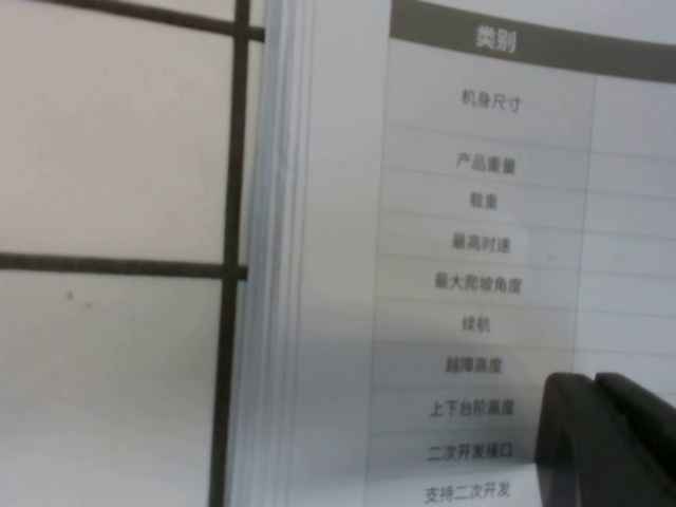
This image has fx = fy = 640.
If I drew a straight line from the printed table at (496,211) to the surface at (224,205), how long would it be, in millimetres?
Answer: 60 mm
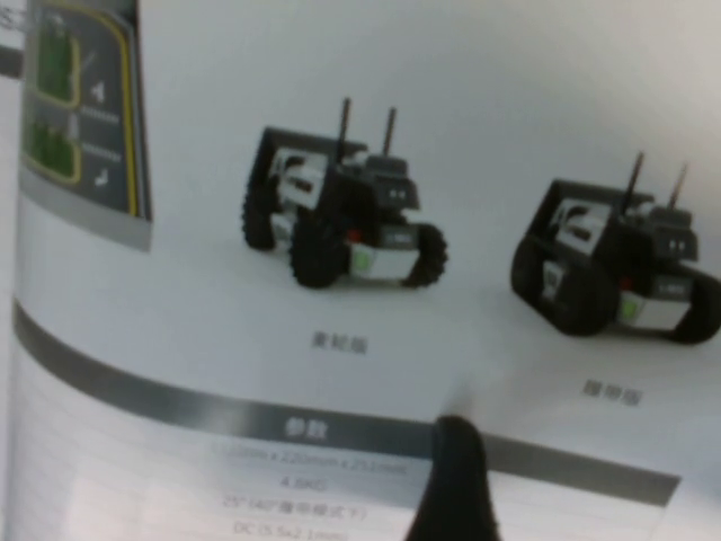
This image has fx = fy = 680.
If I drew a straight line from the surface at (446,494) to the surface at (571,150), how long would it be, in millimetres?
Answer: 63 mm
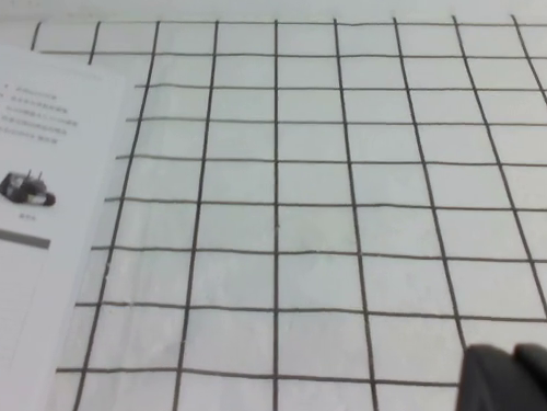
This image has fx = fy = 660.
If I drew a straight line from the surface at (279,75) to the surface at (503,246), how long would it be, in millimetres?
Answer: 198 mm
